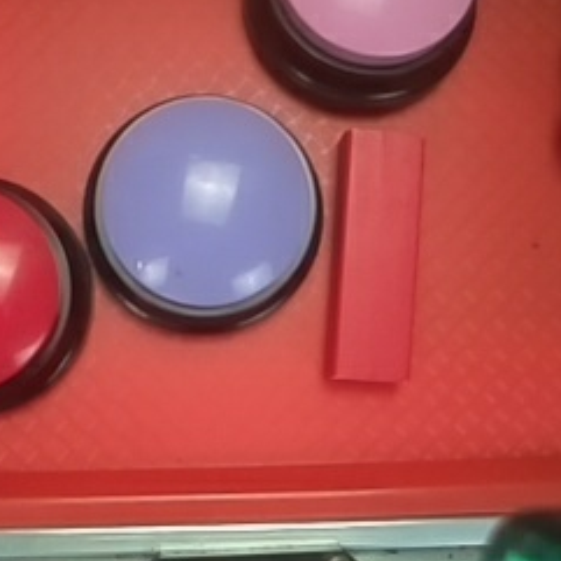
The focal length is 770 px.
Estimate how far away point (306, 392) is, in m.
0.278
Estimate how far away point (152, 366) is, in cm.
27.7
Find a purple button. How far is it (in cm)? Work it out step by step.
Location: (203, 210)
Edges: (89, 211), (320, 211)
Span in pixels = 320 - 89 = 231 px
Physical span ~ 7.6 cm
Distance from the camera = focal length * physical span / span in pixels = 770 * 7.6 / 231 = 25.3 cm
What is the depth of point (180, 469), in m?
0.277
